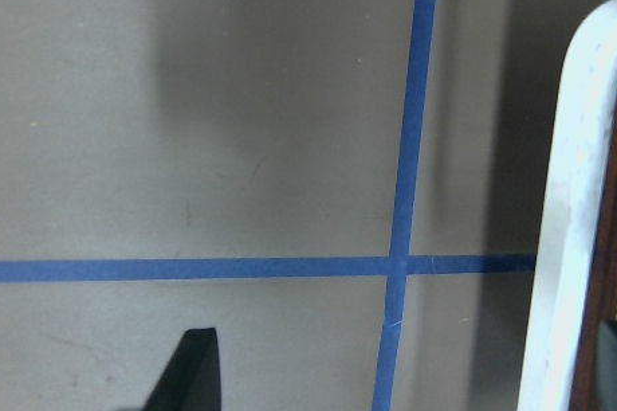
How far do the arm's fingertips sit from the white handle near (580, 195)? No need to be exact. 6 cm
